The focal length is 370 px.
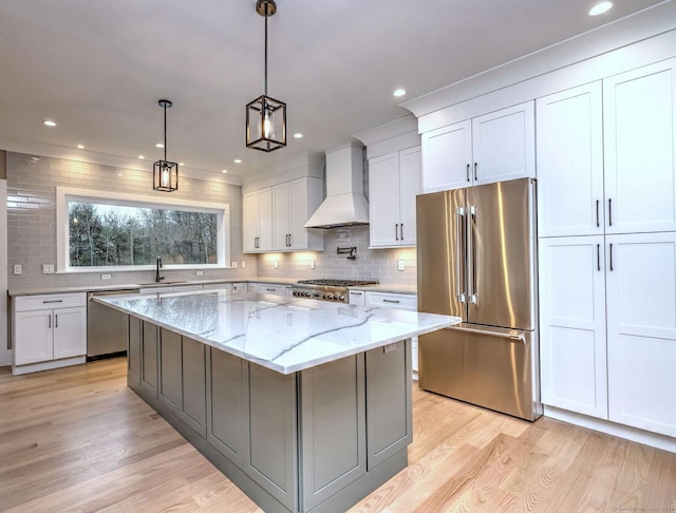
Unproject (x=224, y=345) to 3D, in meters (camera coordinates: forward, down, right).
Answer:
(1.48, 0.36, -0.45)

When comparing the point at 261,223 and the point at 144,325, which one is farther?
the point at 261,223

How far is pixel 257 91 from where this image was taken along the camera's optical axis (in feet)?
10.1

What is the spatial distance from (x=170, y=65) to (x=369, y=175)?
2.30 meters

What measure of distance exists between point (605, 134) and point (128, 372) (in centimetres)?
430

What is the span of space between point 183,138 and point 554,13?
3663mm

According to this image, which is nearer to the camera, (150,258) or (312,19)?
(312,19)

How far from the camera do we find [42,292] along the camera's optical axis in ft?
13.3

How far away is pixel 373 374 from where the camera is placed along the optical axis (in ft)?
6.31

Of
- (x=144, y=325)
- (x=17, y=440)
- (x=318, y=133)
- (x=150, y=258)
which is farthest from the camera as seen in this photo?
(x=150, y=258)

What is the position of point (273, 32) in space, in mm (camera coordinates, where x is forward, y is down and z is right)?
(2281, -1379, -399)

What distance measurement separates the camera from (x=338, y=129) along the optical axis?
4.07 m

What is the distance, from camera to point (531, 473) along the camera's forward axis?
2043 mm

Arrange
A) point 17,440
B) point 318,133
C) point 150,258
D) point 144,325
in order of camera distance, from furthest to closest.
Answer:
point 150,258 > point 318,133 > point 144,325 > point 17,440

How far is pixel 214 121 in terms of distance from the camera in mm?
3742

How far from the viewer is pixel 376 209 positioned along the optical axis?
419 centimetres

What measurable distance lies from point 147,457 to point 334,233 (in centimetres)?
352

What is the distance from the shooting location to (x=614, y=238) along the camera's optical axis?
2.39m

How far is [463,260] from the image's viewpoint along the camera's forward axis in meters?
2.96

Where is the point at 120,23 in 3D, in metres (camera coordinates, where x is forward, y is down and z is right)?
(2.18, -1.36, -1.27)

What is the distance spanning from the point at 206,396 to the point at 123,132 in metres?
3.19

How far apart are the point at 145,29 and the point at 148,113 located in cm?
141

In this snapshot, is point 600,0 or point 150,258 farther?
point 150,258
